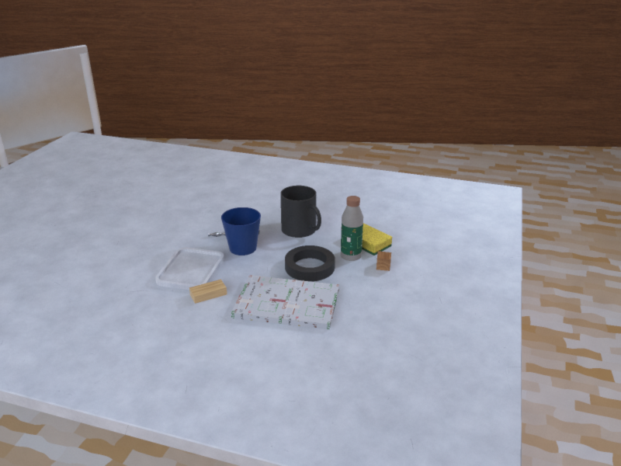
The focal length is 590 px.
Given 0.6 m, is the mug seen at (299, 211) nearer the camera than that?
no

Tell me the distance from the camera to point (37, 250).
about 1.40 m

Distance of the cup seen at (241, 234) from the lens?
about 1.34 m

How far are the cup seen at (241, 234) and the bottle seen at (352, 230) from each other?
about 0.25 m

How far away from the viewer does the block seen at (383, 261) sit?
about 1.31 m

How far off is the mug seen at (299, 211) from the block seen at (383, 261)?
about 0.24 m

What depth does the camera see the bottle seen at (352, 230) at?
about 1.32 m

I'd like to know the distance between point (286, 191) and point (196, 286).
about 0.36 m

